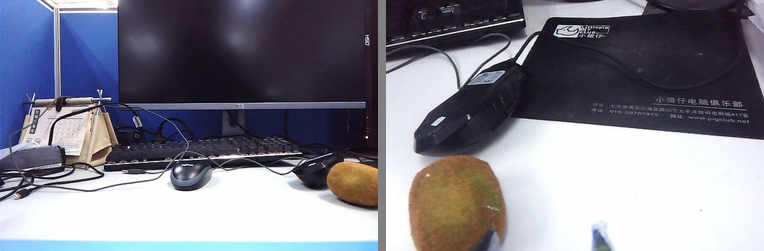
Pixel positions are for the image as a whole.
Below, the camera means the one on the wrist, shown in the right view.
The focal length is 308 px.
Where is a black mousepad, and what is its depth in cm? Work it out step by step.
Position in the image: (651, 73)
Opposite edges: (526, 56), (755, 76)
Apparent span = √((755 - 526)² + (76 - 56)²) = 230 px
Real span ≈ 24.8 cm
Distance from the camera = focal length · real span / apparent span = 308 · 24.8 / 230 = 33.2 cm
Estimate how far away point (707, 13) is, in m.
0.404
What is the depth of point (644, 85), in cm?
31.3
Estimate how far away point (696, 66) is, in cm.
32.7
